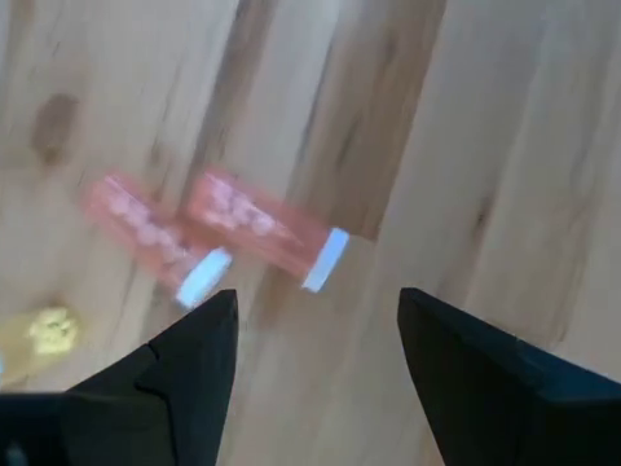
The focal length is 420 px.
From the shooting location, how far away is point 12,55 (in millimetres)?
179

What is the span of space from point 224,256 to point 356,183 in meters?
0.07

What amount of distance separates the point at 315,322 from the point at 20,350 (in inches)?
4.75

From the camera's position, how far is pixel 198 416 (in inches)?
2.80

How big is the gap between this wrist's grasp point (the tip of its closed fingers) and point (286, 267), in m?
0.07

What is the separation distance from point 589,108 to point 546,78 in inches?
0.88

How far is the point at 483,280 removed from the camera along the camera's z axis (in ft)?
0.61

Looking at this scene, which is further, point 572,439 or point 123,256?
point 123,256

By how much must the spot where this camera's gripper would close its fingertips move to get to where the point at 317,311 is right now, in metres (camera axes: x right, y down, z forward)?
(-0.001, 0.015, 0.074)

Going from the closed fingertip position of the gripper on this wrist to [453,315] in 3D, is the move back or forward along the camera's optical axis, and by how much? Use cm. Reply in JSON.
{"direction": "back", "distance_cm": 2.0}

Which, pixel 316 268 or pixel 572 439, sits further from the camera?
pixel 316 268

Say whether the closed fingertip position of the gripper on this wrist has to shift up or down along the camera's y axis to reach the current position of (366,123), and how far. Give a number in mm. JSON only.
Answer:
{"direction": "up", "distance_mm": 66}

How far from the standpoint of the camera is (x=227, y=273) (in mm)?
182

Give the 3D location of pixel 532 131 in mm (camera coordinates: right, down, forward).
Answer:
(95, -44, 186)

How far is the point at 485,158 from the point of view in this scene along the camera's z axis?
0.18m

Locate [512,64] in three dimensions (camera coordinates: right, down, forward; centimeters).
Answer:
(8.7, -7.3, 18.6)

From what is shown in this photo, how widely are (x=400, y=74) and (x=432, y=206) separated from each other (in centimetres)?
5.9

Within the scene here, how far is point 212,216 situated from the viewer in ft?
0.60

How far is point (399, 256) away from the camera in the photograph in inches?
7.25

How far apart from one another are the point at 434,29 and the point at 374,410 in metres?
0.17

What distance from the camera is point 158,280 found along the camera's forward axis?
0.594 feet

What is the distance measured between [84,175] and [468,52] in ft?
0.58

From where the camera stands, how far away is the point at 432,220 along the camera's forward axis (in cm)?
18.5

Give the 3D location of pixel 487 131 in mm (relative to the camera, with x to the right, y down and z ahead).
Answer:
(76, -44, 185)

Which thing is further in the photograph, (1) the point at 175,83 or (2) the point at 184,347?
(1) the point at 175,83
